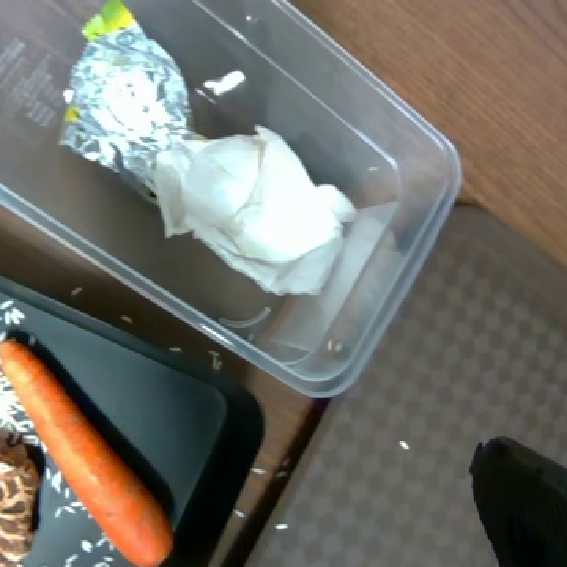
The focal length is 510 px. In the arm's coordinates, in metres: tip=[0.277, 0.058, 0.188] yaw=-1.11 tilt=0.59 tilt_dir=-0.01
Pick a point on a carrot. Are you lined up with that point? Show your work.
Carrot: at (123, 506)
Going straight down, the gripper lands at: (130, 365)
Offset right in the image ≈ -0.004 m
Offset up in the image ≈ -0.067 m
Image right, in the arm's axes = (cos(yaw), sin(yaw)) = (cos(-1.11), sin(-1.11)) = (0.445, -0.896)
Image up, in the arm's axes = (-sin(yaw), cos(yaw)) = (0.896, 0.445)
Move = offset right × image right + offset up × image up = -0.004 × (0.445, -0.896) + (-0.067) × (0.896, 0.445) = (-0.062, -0.026) m
Goal = tip + move = (0.277, 0.058) + (-0.062, -0.026) = (0.215, 0.032) m
Distance to move = √((-0.062)² + (-0.026)²) = 0.067 m
Lined up (within 0.02 m)? 0.067 ≥ 0.02, so no
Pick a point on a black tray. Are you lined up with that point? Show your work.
Black tray: at (178, 418)
Going straight down, the gripper lands at: (130, 365)
Offset right in the image ≈ 0.028 m
Offset up in the image ≈ -0.029 m
Image right, in the arm's axes = (cos(yaw), sin(yaw)) = (cos(-1.11), sin(-1.11)) = (0.445, -0.896)
Image up, in the arm's axes = (-sin(yaw), cos(yaw)) = (0.896, 0.445)
Move = offset right × image right + offset up × image up = 0.028 × (0.445, -0.896) + (-0.029) × (0.896, 0.445) = (-0.014, -0.038) m
Goal = tip + move = (0.277, 0.058) + (-0.014, -0.038) = (0.263, 0.020) m
Distance to move = √((-0.014)² + (-0.038)²) = 0.040 m
Lined up (within 0.02 m)? 0.040 ≥ 0.02, so no
